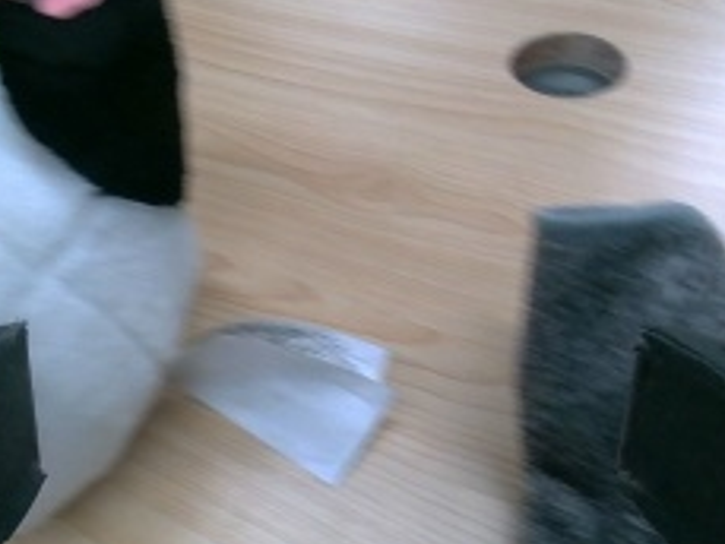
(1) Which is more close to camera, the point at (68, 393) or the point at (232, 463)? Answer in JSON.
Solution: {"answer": "point at (68, 393)"}
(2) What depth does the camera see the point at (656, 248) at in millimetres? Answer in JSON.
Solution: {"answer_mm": 169}
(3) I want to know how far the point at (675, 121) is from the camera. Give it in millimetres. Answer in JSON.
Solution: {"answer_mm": 299}
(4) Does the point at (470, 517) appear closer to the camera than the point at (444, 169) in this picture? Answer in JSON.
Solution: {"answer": true}
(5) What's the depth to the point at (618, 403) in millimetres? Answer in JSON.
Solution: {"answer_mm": 174}
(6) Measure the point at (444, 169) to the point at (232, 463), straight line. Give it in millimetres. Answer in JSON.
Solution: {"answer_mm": 149}
